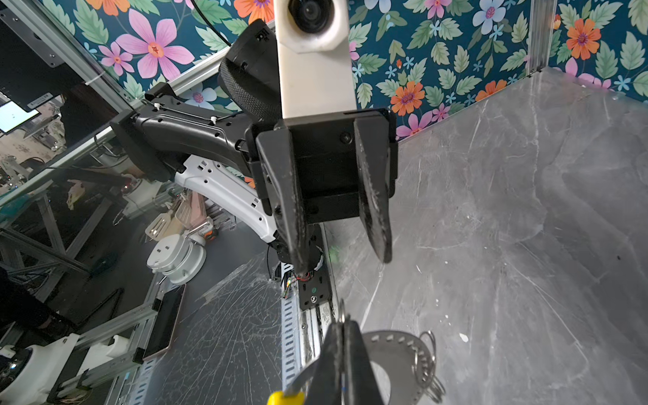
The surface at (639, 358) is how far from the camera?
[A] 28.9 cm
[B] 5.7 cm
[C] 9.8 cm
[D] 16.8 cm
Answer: A
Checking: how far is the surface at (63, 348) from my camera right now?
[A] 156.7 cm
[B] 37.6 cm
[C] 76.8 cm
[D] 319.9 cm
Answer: C
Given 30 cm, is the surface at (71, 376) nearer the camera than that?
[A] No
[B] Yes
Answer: A
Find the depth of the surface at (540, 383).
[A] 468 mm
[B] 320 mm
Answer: B
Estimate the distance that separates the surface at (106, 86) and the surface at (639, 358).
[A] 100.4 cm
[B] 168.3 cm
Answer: A
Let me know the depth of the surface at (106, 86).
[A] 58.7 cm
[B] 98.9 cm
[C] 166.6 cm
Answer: A
